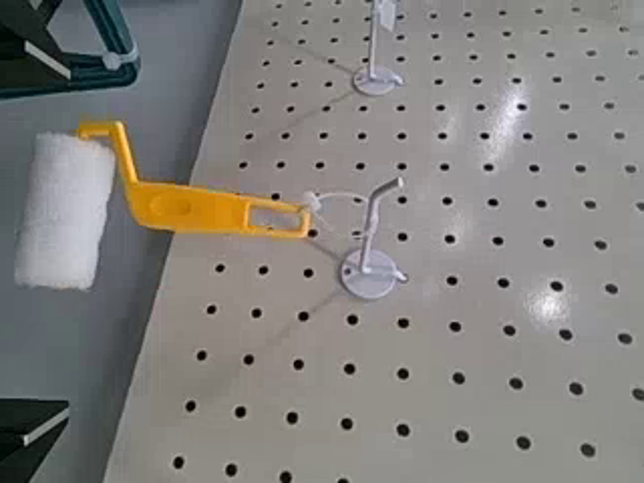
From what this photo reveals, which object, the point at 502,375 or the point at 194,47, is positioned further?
the point at 194,47

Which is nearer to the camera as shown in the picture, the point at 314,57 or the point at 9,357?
the point at 9,357

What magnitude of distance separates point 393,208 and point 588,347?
0.134 meters

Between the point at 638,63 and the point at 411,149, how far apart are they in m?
0.189

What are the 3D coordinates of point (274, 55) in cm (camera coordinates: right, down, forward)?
(-4.3, -16.6, 38.6)

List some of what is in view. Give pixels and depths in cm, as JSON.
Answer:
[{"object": "pegboard hook", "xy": [369, 276], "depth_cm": 26.9}]

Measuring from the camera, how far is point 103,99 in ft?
1.370

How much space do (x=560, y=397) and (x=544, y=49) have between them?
0.902 feet

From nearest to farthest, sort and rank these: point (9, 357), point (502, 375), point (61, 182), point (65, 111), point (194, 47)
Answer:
point (61, 182)
point (502, 375)
point (9, 357)
point (65, 111)
point (194, 47)

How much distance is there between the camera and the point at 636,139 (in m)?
0.313

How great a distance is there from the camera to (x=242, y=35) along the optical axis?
40.6 cm

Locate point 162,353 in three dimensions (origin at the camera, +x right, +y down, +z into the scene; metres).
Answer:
(-0.096, 0.067, 0.253)

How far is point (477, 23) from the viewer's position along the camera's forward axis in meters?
0.388

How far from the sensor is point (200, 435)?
0.751ft

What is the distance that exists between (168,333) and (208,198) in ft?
0.325

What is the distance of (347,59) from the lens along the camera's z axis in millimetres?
377

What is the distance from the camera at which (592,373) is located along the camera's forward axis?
0.781ft

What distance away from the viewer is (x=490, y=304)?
10.21 inches
